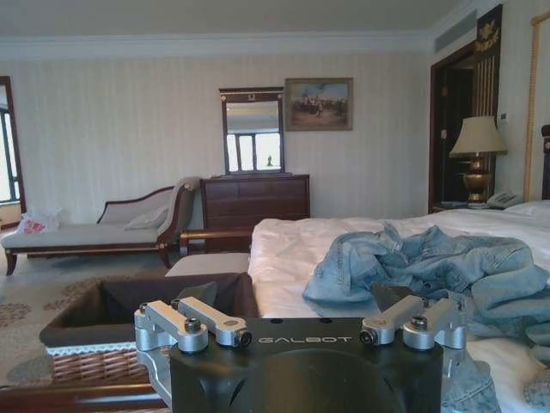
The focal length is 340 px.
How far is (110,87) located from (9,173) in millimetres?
1923

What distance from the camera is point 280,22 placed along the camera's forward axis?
3.603m

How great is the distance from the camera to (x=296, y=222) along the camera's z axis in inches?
79.58

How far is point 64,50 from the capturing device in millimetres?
3782

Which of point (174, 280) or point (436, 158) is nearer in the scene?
point (174, 280)

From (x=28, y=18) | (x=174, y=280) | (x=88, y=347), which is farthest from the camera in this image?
(x=28, y=18)

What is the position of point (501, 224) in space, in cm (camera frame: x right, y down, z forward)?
(101.8, 6.7, 153.0)

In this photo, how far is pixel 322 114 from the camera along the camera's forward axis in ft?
13.303

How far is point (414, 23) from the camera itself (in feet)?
12.435

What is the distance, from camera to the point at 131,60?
12.610 ft

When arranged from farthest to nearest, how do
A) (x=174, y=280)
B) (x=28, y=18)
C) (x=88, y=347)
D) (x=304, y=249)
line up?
(x=28, y=18) > (x=304, y=249) > (x=174, y=280) > (x=88, y=347)

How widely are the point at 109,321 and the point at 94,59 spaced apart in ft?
12.731

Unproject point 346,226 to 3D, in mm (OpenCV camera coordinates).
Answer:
(376, 89, 1839)

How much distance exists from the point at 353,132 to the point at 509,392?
3.828 m

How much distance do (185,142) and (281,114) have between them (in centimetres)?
118.3

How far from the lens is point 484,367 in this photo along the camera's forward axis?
19.44 inches

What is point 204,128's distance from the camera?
398.8 cm

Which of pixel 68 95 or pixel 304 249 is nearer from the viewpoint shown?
pixel 304 249

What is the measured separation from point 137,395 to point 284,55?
13.109 ft

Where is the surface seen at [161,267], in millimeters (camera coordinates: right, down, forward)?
(-1157, 570, 3396)

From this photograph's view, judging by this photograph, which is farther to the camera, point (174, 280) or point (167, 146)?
point (167, 146)

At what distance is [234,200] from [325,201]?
1.197 m

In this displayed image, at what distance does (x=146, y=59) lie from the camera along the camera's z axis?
385.3cm
